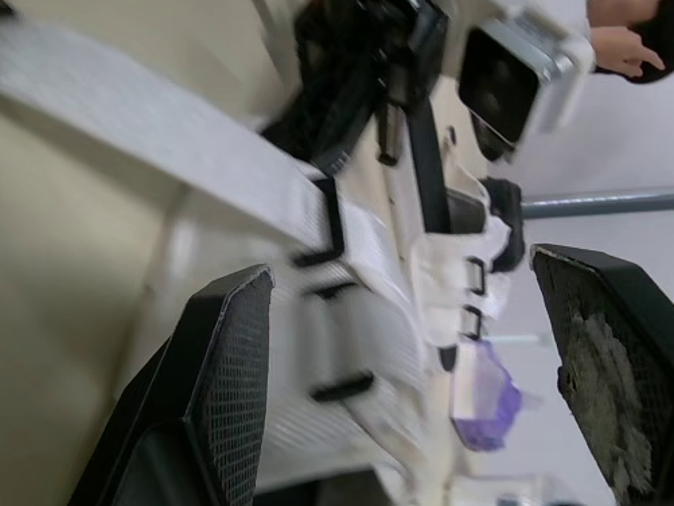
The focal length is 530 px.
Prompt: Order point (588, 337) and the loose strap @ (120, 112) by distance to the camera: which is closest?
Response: point (588, 337)

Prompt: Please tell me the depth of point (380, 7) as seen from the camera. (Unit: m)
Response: 0.201

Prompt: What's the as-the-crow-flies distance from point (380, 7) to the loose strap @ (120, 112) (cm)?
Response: 12.0

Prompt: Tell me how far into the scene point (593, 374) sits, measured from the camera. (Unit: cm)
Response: 7.9

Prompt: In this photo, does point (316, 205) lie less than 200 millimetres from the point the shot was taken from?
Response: yep

